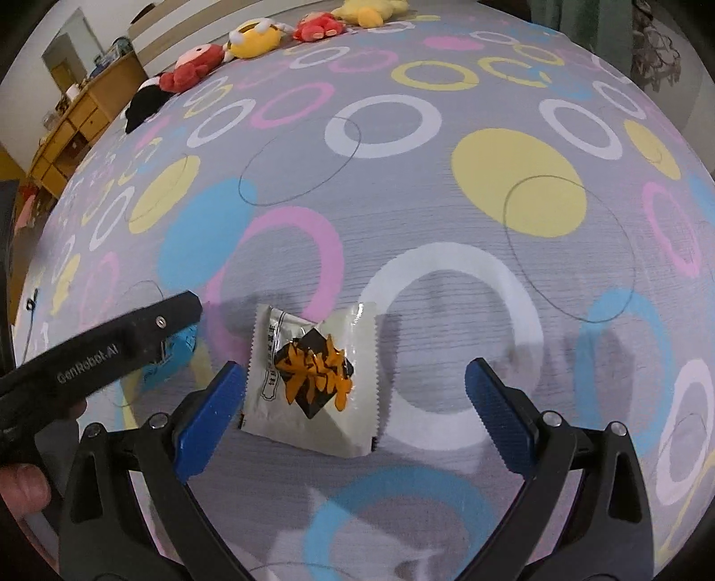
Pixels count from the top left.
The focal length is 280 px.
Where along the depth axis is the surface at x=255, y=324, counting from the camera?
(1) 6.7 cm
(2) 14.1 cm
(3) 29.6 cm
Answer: (2) 14.1 cm
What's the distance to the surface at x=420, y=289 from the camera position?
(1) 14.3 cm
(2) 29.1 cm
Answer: (1) 14.3 cm
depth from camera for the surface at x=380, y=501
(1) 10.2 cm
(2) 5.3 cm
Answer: (1) 10.2 cm
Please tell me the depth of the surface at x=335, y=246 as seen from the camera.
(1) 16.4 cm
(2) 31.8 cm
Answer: (1) 16.4 cm
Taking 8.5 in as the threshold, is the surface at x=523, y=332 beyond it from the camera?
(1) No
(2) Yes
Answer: (1) No
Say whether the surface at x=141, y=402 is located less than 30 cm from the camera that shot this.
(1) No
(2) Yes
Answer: (2) Yes
